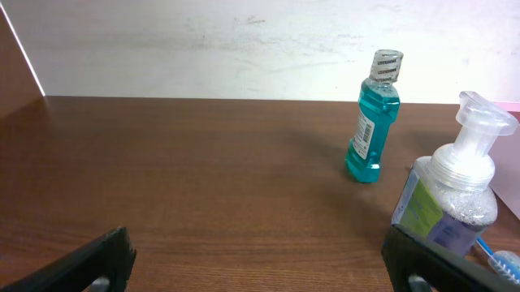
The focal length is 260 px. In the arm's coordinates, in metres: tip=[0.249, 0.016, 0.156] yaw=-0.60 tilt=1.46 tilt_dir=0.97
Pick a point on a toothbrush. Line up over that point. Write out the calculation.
Toothbrush: pixel (502, 260)
Spot straight below the gripper: below the image
Gap right in the image ≈ 0.245 m
Gap up in the image ≈ 0.099 m
Image right, in the arm's axes = (cos(yaw), sin(yaw)) = (cos(-0.60), sin(-0.60)) = (0.825, -0.565)
Image up, in the arm's axes = (-sin(yaw), cos(yaw)) = (0.565, 0.825)
Move = gap right · image right + gap up · image up = 0.245 · (0.825, -0.565) + 0.099 · (0.565, 0.825) = (0.258, -0.057) m
Goal = tip + move = (0.249, 0.016) + (0.258, -0.057) = (0.507, -0.041) m
Length of the move = √(0.258² + (-0.057)²) = 0.264 m
Lined up before moving (within 0.02 m)? 0.264 ≥ 0.02, so no
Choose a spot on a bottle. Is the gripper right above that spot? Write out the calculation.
Bottle: pixel (379, 102)
Spot straight below the gripper: below the image
Gap right in the image ≈ 0.143 m
Gap up in the image ≈ 0.232 m
Image right, in the arm's axes = (cos(yaw), sin(yaw)) = (cos(-0.60), sin(-0.60)) = (0.825, -0.565)
Image up, in the arm's axes = (-sin(yaw), cos(yaw)) = (0.565, 0.825)
Move = gap right · image right + gap up · image up = 0.143 · (0.825, -0.565) + 0.232 · (0.565, 0.825) = (0.249, 0.111) m
Goal = tip + move = (0.249, 0.016) + (0.249, 0.111) = (0.498, 0.127) m
Length of the move = √(0.249² + 0.111²) = 0.273 m
Lined up (within 0.02 m)? 0.273 ≥ 0.02, so no
